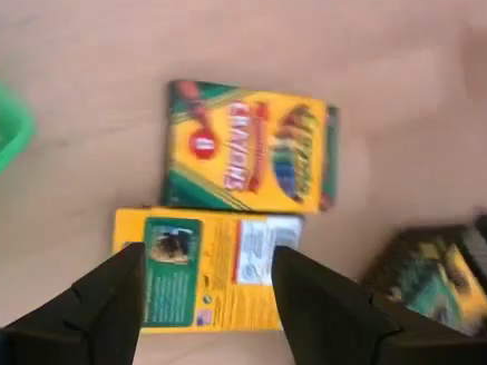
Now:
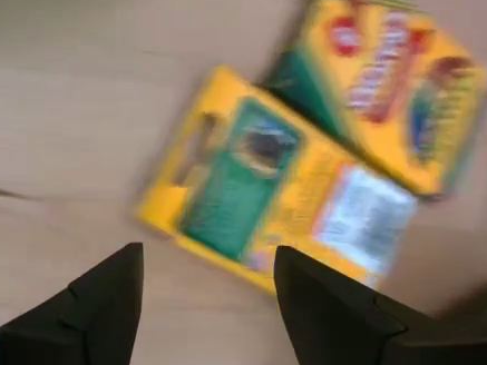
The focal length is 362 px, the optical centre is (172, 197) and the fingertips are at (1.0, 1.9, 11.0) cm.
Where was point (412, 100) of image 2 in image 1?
[273, 159]
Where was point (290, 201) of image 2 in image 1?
[205, 270]
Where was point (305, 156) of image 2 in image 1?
[205, 234]
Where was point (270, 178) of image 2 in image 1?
[188, 262]
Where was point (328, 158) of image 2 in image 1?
[225, 227]
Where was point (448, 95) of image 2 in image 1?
[299, 138]
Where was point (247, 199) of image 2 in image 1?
[178, 283]
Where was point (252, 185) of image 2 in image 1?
[177, 273]
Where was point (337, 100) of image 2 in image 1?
[218, 189]
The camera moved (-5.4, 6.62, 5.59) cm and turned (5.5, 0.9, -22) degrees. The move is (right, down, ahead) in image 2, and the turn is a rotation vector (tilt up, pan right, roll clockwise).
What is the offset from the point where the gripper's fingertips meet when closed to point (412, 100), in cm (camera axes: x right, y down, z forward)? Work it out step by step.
Same point in image 1: (273, 159)
Lens distortion: small
With the camera's turn undone = (273, 159) rotated by (-5.5, -0.9, 22) degrees = (267, 232)
Shift in x = 267 - 412 = -145 px
Pixels from centre = 267 - 172 = 95 px
Depth = (focal length * move right - pixels from centre * move ahead) / shift = (362 * (-5.4) - 95 * 5.59) / (-145) = (-1954.8 - 531.05) / (-145) = -2485.85 / (-145) = 17.1 cm
Right of the camera: about 11.5 cm
Down from the camera: about -4.6 cm
Offset = (right, down, depth) - fingertips = (11.5, -4.6, 17.1) - (1.0, 1.9, 11.0) = (10.5, -6.5, 6.1) cm
Is that point where the fingertips would close? no
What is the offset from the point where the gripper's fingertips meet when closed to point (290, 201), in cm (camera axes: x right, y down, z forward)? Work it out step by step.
Same point in image 1: (205, 270)
Lens distortion: small
With the camera's turn undone = (205, 270) rotated by (-5.5, -0.9, 22) degrees = (163, 312)
Shift in x = 163 - 290 = -127 px
Pixels from centre = 163 - 172 = -9 px
Depth = (focal length * move right - pixels from centre * move ahead) / shift = (362 * (-5.4) - (-9) * 5.59) / (-127) = (-1954.8 - (-50.31)) / (-127) = -1904.49 / (-127) = 15.0 cm
Right of the camera = (x - centre x) * depth / focal length = (290 - 172) * 15.0 / 362 = 4.9 cm
Down from the camera = (y - centre y) * depth / focal length = (201 - 197) * 15.0 / 362 = 0.2 cm
Offset = (right, down, depth) - fingertips = (4.9, 0.2, 15.0) - (1.0, 1.9, 11.0) = (3.9, -1.7, 4.0) cm
Is that point where the fingertips would close? no
